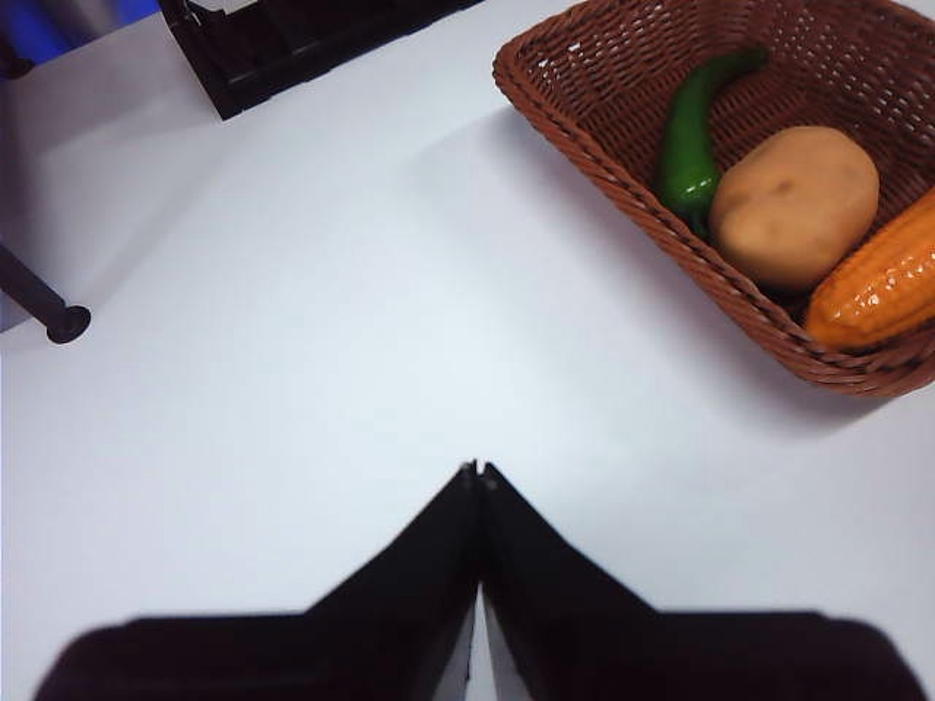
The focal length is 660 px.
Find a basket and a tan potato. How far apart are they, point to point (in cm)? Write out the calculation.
Basket: pixel (595, 73), depth ≈ 42.4 cm
Tan potato: pixel (794, 205), depth ≈ 28.3 cm
Difference in the image plane ≈ 13.0 cm
Depth difference = 42.4 - 28.3 = 14.1 cm
Straight-line distance = sqrt(difference in the image plane^2 + depth difference^2) = sqrt(13.0^2 + 14.1^2) = 19.2 cm
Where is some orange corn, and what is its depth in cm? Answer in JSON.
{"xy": [878, 295], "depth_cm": 26.9}
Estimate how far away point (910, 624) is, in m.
0.254
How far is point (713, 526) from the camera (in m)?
0.287
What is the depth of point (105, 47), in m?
0.633
